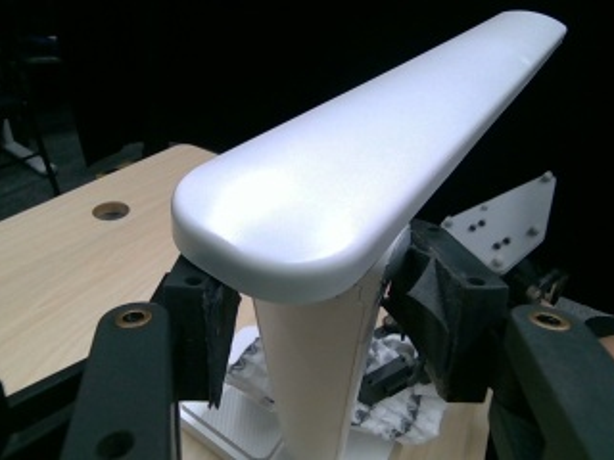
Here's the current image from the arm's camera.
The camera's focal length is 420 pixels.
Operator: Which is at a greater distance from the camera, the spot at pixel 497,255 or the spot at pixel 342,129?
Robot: spot at pixel 497,255
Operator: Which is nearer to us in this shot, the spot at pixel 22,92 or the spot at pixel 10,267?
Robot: spot at pixel 10,267
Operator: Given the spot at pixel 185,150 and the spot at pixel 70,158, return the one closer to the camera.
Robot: spot at pixel 185,150
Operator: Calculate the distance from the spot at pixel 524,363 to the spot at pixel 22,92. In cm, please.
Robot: 187.2
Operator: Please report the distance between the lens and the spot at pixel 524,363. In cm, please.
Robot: 6.5
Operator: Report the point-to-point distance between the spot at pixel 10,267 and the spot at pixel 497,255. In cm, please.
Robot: 49.0
